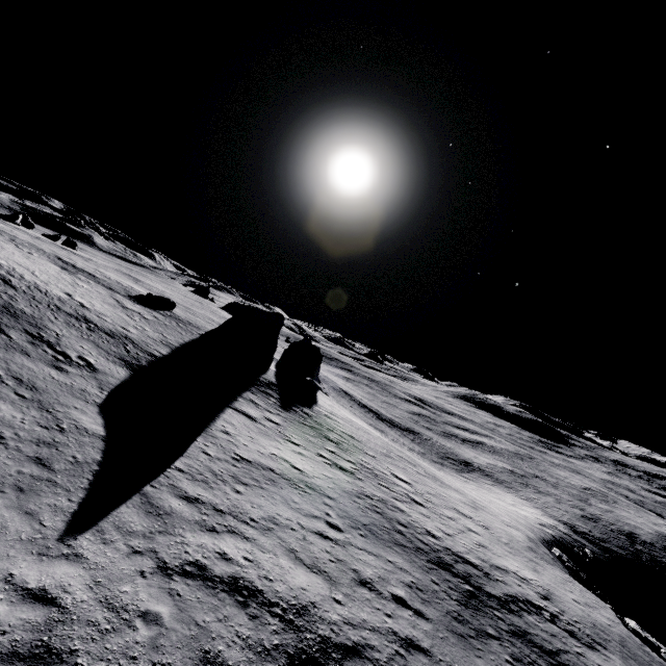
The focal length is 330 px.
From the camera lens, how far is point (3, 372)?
1200cm

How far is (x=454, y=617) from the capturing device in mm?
11398

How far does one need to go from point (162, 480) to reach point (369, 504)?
9.96 metres

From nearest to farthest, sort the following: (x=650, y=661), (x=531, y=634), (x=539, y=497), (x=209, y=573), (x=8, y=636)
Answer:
1. (x=8, y=636)
2. (x=209, y=573)
3. (x=531, y=634)
4. (x=650, y=661)
5. (x=539, y=497)

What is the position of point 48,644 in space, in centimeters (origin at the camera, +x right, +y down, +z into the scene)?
(-486, 533, 569)

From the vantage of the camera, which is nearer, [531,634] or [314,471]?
[531,634]

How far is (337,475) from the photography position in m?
18.2

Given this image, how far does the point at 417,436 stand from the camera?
79.4 m

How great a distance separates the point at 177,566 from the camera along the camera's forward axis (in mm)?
8312

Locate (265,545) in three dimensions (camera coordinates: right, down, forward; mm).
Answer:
(-2115, 6705, 10492)

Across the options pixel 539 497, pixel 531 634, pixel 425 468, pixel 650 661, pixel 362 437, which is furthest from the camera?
pixel 539 497

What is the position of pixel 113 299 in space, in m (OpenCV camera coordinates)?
(-19.40, -2.99, 29.48)

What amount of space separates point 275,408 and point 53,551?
17.8 m

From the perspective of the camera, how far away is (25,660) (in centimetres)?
537

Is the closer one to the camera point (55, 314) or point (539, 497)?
point (55, 314)

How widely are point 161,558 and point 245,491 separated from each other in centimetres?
451

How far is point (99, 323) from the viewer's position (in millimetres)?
21688

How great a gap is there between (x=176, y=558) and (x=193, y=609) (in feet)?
4.84

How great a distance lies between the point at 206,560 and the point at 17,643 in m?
3.97

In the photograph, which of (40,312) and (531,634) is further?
(40,312)

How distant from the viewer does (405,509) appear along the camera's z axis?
18031 millimetres

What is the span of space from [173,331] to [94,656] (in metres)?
27.1

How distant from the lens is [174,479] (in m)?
11.5
